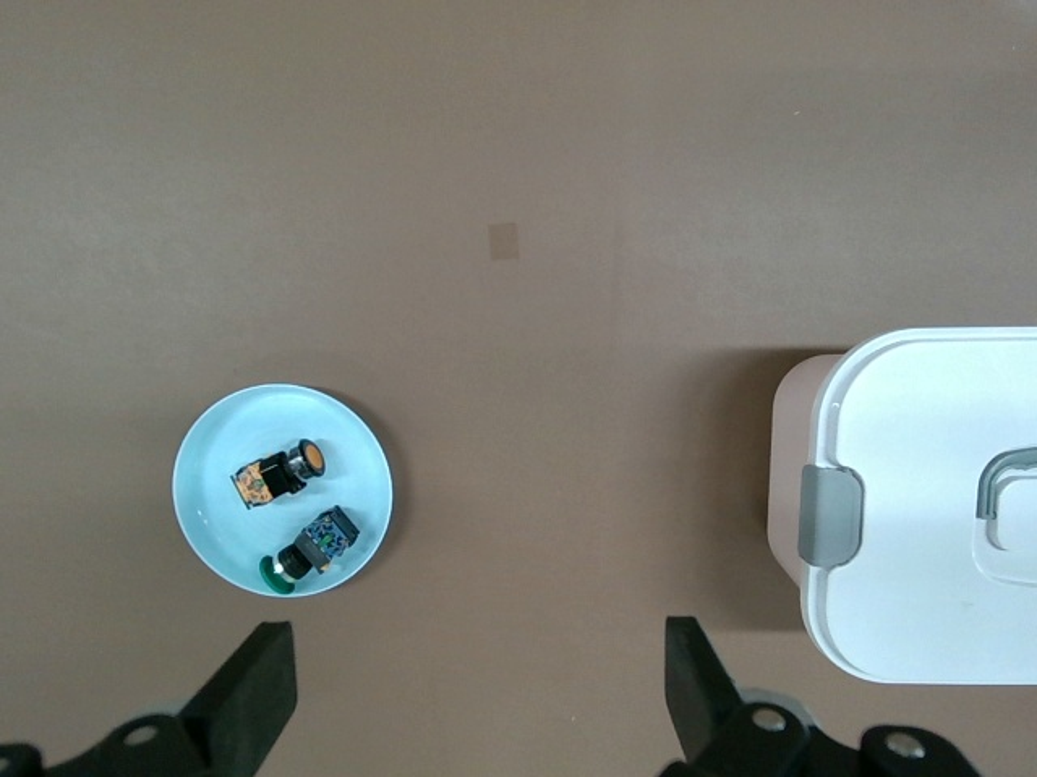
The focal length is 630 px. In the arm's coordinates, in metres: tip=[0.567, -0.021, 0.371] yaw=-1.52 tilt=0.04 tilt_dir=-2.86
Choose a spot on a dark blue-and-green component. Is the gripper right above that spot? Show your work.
Dark blue-and-green component: at (329, 534)
Going straight down, the gripper lands at: (508, 412)
Offset right in the image ≈ -0.150 m
Offset up in the image ≈ -0.095 m
Image right, in the arm's axes = (cos(yaw), sin(yaw)) = (cos(-1.52), sin(-1.52)) = (0.051, -0.999)
Image up, in the arm's axes = (-sin(yaw), cos(yaw)) = (0.999, 0.051)
Move = offset right × image right + offset up × image up = -0.150 × (0.051, -0.999) + (-0.095) × (0.999, 0.051) = (-0.103, 0.145) m
Goal = tip + move = (0.567, -0.021) + (-0.103, 0.145) = (0.464, 0.124) m
Length of the move = √((-0.103)² + 0.145²) = 0.178 m
Lined up (within 0.02 m)? 0.178 ≥ 0.02, so no
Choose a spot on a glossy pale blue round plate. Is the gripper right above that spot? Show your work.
Glossy pale blue round plate: at (256, 421)
Going straight down, the gripper lands at: (508, 412)
Offset right in the image ≈ -0.216 m
Offset up in the image ≈ -0.003 m
Image right, in the arm's axes = (cos(yaw), sin(yaw)) = (cos(-1.52), sin(-1.52)) = (0.051, -0.999)
Image up, in the arm's axes = (-sin(yaw), cos(yaw)) = (0.999, 0.051)
Move = offset right × image right + offset up × image up = -0.216 × (0.051, -0.999) + (-0.003) × (0.999, 0.051) = (-0.014, 0.216) m
Goal = tip + move = (0.567, -0.021) + (-0.014, 0.216) = (0.553, 0.195) m
Length of the move = √((-0.014)² + 0.216²) = 0.216 m
Lined up (within 0.02 m)? 0.216 ≥ 0.02, so no
